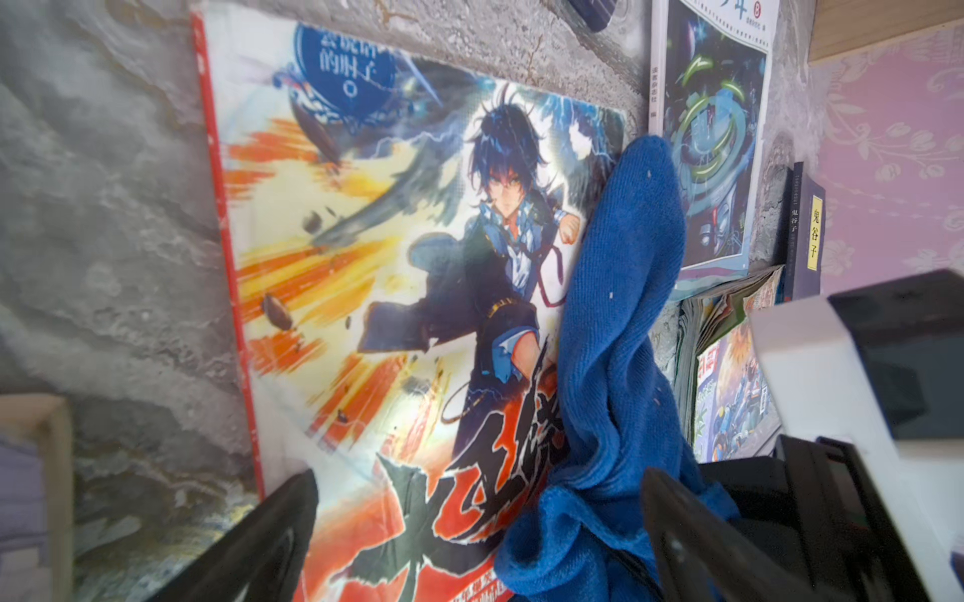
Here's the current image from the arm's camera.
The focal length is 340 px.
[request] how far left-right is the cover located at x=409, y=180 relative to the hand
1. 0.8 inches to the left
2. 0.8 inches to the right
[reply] 1
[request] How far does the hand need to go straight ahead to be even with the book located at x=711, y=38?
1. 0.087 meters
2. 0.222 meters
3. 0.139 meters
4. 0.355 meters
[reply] 2
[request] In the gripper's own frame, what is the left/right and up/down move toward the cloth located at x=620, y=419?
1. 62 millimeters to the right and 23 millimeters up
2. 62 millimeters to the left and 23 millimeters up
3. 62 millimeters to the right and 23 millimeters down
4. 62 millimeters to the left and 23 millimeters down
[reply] 3
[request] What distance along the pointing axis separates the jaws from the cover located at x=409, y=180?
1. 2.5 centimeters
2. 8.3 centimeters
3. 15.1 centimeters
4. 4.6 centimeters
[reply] 4
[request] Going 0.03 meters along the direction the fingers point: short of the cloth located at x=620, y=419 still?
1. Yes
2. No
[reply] 1
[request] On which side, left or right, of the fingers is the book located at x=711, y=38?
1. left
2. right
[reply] 2
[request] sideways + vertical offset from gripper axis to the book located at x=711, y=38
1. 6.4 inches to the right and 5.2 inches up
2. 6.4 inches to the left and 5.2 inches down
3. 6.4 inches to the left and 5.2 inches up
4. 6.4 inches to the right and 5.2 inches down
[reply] 1
